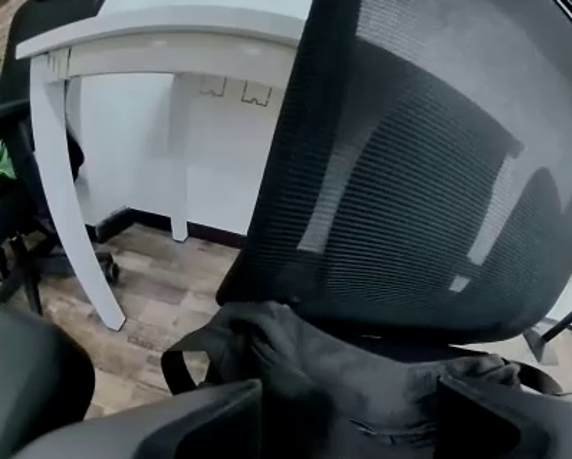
### How far back is the point at (171, 137) relative to the point at (536, 160), as seen by the camera? Answer in millimeters.
613 mm

### Of the point at (548, 291) and the chair near (451, 156), which lies nearer to the camera?
the chair near (451, 156)

### More than 60 mm between the camera and the point at (394, 147)?
yes

### How far back from the lens is the point at (378, 153)? Answer in millimeters.
131 mm

### Range to the point at (523, 216)? Answer in millimeters.
133 mm

### Distance of the point at (347, 144) from the lens? Answer in millimeters.
131 mm

